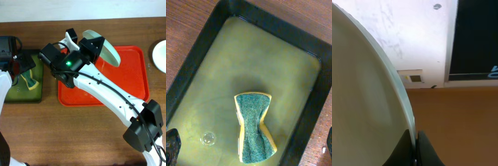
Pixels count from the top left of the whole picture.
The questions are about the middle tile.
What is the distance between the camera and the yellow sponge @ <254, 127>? 0.200 m.
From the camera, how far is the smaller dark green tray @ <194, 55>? 0.202 m.
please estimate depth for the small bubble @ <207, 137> 0.219 m.
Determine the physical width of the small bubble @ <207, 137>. 0.019 m.
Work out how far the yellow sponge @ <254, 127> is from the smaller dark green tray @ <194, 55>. 0.126 m.
